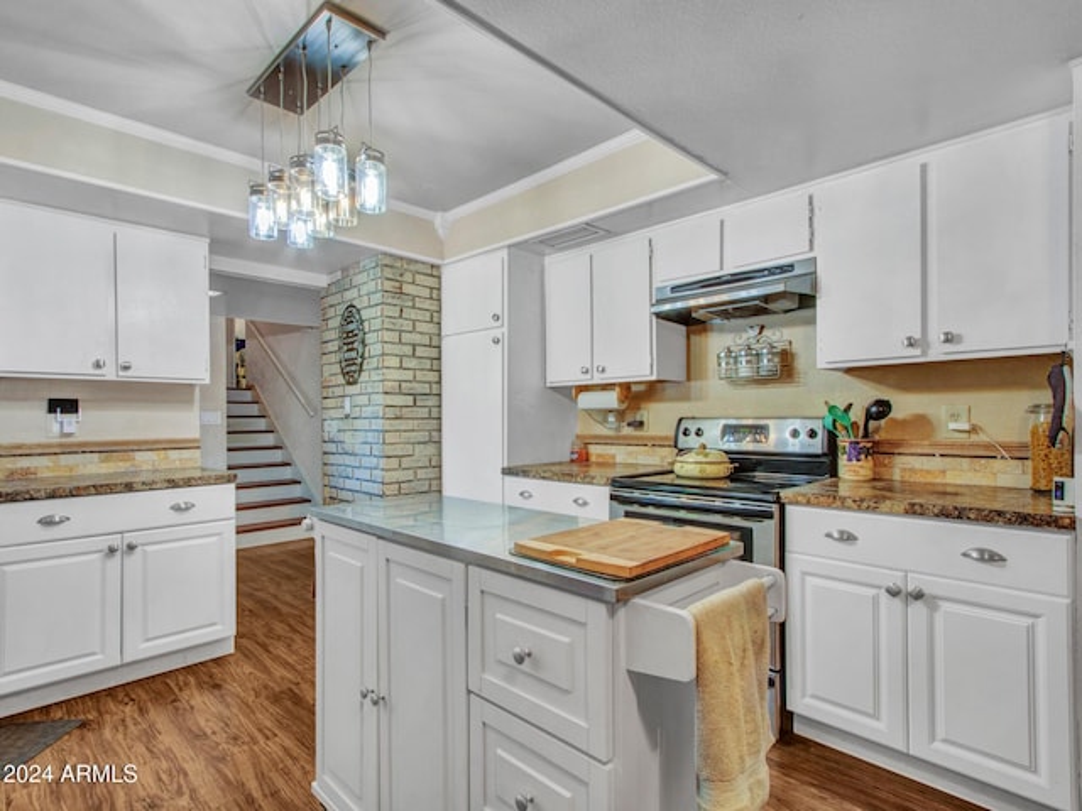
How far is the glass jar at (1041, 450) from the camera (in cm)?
201.4
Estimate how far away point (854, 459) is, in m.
2.473
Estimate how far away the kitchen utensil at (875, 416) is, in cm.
245.1
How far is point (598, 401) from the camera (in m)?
3.467
